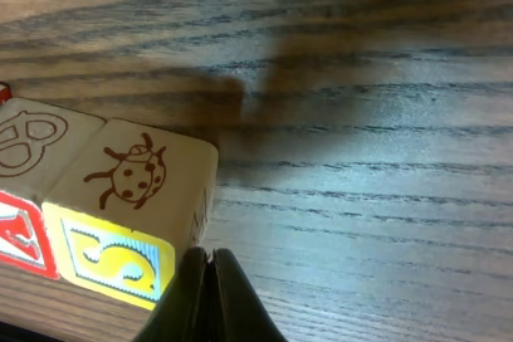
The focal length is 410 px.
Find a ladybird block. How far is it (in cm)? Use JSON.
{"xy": [127, 204], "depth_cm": 8.3}
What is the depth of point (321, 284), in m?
0.12
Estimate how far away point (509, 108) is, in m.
0.07
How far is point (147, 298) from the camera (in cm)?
9.1
